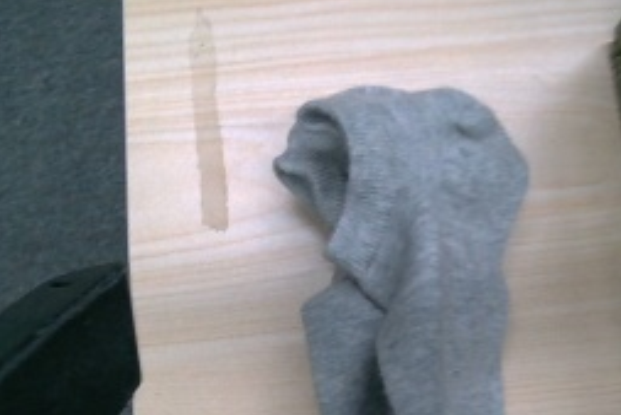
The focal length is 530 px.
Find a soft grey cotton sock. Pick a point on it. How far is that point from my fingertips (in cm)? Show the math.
Where the fingertips would meet: at (408, 292), depth ≈ 11.2 cm
Soft grey cotton sock: at (401, 163), depth ≈ 16.3 cm
Ahead = object depth − fingertip depth = 16.3 − 11.2 = 5.1 cm
Right of the fingertips ≈ 0.3 cm
Down from the fingertips ≈ -3.9 cm
Straight-line distance = √(ahead² + right² + down²) = √(5.1² + 0.3² + (-3.9)²) = 6.4 cm
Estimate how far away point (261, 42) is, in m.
0.205
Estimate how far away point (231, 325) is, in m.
0.185
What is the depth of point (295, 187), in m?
0.188
